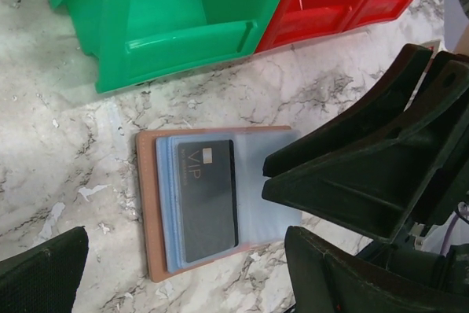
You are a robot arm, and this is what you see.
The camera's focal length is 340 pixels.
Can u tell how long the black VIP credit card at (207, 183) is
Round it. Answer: I'd say 0.08 meters.
